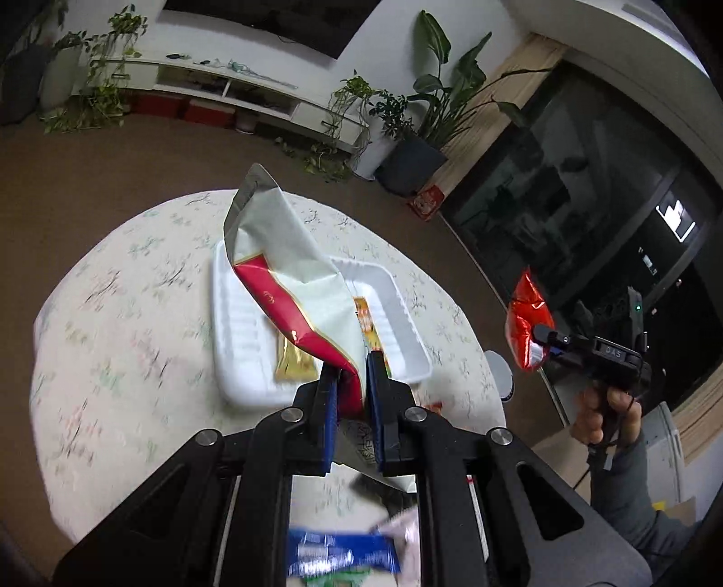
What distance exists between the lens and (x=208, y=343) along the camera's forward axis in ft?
0.872

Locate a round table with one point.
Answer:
[113,316]

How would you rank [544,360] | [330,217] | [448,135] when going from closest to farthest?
[544,360] < [330,217] < [448,135]

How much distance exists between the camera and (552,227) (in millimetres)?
2206

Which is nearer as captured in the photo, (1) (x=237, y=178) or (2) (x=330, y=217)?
(2) (x=330, y=217)

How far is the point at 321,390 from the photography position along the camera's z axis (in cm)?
9.2

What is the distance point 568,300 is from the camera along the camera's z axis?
2.169m

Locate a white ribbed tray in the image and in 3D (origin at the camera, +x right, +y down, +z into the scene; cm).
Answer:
[402,325], at (7.8, 5.6, 42.7)

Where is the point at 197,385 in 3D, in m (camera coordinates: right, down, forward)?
(-0.151, 0.094, 0.230)

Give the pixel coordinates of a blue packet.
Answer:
(339, 553)

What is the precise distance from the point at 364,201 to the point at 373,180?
1.659ft

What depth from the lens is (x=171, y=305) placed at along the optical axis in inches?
10.42

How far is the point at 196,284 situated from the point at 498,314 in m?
2.359

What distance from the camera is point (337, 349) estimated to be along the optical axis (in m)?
0.101

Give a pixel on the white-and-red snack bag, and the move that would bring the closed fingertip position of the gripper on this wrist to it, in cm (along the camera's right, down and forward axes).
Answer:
(289, 271), offset (-2.4, -4.2, -2.4)

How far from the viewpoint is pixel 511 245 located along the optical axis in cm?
253.1

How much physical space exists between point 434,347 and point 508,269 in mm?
2601

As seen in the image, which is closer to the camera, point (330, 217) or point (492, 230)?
point (330, 217)

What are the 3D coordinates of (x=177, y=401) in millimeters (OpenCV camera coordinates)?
(-163, 105, 208)

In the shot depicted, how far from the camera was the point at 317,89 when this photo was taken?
1723mm

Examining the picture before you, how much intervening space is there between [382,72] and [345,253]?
2085 millimetres
